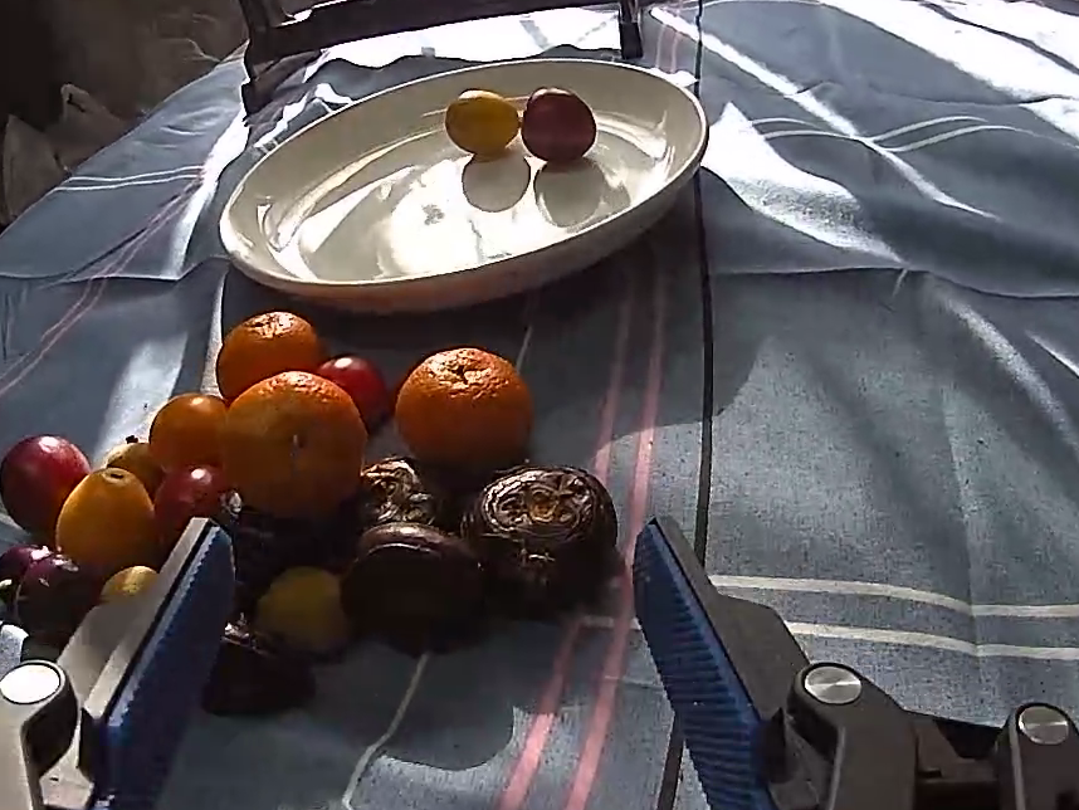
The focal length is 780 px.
The answer for where the white plate located at (365,213) is vertically in the image relative to the smooth orange fruit located at (463,406) is up.
the way the large orange located at (294,440) has to move sideways to be horizontally centred in the shot: right.
The displacement taking the white plate located at (365,213) to the large orange located at (294,440), expressed in the camera's left/right, up/down and forward/back, is 0.1 centimeters to the left, 9.7 centimeters down and 20.9 centimeters back.
the white plate located at (365,213) is the destination; in depth from the camera, the smooth orange fruit located at (463,406) goes farther
Moving the smooth orange fruit located at (463,406) over to the large orange located at (294,440) requires a horizontal shift in the frame to the left.
